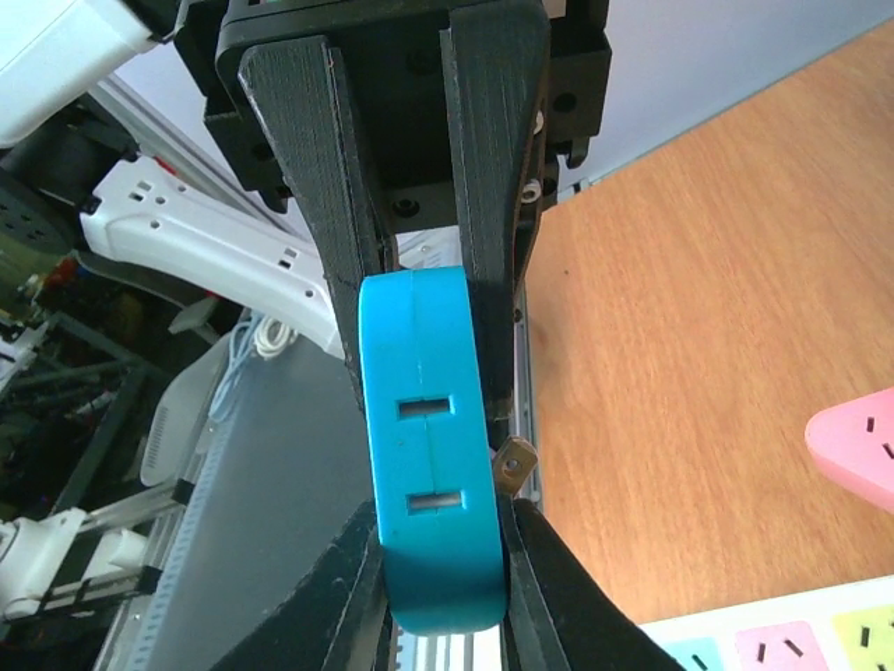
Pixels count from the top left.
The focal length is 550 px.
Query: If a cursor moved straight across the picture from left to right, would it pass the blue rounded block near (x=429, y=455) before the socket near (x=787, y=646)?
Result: yes
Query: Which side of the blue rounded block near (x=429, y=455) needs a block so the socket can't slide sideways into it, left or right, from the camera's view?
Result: right
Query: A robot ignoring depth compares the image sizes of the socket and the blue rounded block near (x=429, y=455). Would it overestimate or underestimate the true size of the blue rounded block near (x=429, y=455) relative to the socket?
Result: overestimate
